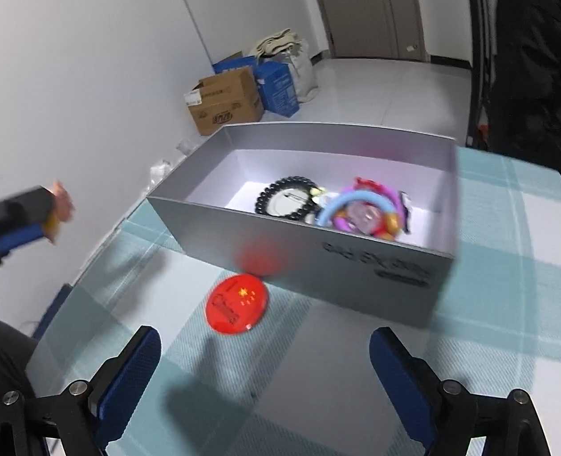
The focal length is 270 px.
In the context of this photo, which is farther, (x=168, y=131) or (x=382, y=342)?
(x=168, y=131)

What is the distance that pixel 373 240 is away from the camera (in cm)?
10.0

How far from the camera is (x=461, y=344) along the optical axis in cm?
11.4

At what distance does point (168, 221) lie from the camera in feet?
0.589

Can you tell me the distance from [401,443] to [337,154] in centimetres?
18.3

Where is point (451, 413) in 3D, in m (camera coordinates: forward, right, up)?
(0.050, 0.047, -0.048)

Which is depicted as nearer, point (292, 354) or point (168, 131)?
point (292, 354)

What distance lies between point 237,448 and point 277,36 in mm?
1498

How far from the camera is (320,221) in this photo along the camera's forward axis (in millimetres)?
164

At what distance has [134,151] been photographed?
3.016 ft

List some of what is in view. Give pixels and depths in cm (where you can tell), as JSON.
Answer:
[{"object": "black bead bracelet", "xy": [286, 201]}, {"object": "red badge", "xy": [237, 306], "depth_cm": 15.9}, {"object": "checked cloth", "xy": [349, 424], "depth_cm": 10.3}]

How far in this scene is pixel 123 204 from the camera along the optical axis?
0.929 meters

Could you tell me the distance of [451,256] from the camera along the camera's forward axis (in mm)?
86

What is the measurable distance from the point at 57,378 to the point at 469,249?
332mm

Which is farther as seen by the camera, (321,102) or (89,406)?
(321,102)

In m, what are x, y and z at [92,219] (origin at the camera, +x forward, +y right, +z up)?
(0.823, -0.674, 0.046)

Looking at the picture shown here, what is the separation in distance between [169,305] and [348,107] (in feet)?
4.543

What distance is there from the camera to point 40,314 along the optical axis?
656 millimetres
